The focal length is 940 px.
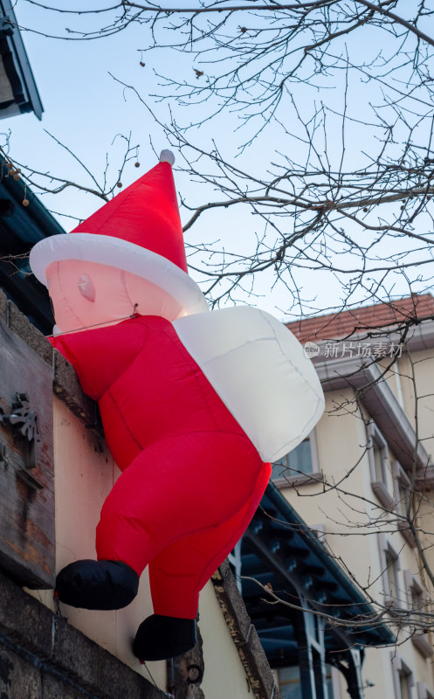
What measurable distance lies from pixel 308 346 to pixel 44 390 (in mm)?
3463

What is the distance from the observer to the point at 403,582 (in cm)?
1722

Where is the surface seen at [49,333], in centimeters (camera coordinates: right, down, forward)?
(-131, -13, 730)

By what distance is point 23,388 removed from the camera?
12.6 feet

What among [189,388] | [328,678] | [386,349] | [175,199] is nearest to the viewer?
[189,388]

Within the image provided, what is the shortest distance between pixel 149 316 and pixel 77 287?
1.26 ft

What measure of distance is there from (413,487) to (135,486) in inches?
98.2

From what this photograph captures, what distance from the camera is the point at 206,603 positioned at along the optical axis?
5930mm

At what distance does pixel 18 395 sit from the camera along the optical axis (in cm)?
378

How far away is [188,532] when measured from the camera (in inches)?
163

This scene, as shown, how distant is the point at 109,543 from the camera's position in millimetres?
3848

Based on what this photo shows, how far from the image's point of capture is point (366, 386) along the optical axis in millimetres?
6266

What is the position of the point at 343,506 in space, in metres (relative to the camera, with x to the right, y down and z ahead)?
(2.19, 2.71, 16.19)

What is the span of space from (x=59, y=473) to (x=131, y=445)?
36 centimetres

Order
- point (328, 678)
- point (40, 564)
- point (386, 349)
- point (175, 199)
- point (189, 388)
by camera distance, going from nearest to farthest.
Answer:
point (40, 564) < point (189, 388) < point (175, 199) < point (386, 349) < point (328, 678)

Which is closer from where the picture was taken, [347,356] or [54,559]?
[54,559]

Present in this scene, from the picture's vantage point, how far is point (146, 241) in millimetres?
4766

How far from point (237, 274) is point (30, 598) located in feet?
9.84

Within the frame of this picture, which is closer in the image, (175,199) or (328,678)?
(175,199)

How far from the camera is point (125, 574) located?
3752 millimetres

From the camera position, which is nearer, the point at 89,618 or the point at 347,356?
the point at 89,618

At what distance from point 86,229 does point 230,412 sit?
130cm

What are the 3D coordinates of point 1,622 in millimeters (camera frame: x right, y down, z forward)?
(-766, 970, 3324)
